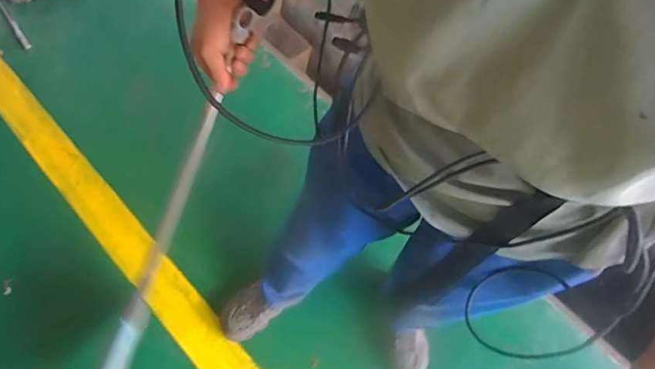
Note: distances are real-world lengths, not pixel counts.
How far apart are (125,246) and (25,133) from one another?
52.2 centimetres

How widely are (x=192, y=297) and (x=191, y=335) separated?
106 millimetres

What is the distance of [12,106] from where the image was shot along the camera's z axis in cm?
138.7

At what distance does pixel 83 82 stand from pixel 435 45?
152.2 cm

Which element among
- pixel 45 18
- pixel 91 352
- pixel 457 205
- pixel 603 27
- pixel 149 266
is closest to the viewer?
pixel 603 27

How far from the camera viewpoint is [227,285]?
4.559ft

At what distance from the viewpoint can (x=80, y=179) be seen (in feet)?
4.300

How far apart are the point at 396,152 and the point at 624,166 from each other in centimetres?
26.5

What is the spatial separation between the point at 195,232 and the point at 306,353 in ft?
1.649

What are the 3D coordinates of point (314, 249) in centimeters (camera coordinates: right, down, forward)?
(-2.9, 12.1, 85.7)

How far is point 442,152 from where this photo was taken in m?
0.467

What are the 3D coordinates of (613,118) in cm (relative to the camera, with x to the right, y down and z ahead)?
(13.9, -3.2, 26.3)

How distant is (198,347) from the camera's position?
1.139m

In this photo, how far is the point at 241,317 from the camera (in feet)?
3.814

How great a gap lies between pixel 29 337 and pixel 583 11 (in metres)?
1.362

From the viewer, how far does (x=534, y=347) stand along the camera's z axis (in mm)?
1345

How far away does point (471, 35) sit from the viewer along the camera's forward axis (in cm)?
27.8

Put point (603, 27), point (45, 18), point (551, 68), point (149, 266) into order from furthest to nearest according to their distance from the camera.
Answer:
point (45, 18), point (149, 266), point (551, 68), point (603, 27)

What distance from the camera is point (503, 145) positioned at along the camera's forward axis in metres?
0.331

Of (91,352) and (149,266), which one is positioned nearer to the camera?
(149,266)

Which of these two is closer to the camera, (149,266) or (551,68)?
(551,68)

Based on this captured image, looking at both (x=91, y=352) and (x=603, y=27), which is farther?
(x=91, y=352)

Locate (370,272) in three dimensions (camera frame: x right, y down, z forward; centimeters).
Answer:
(10.9, 24.5, 130.8)
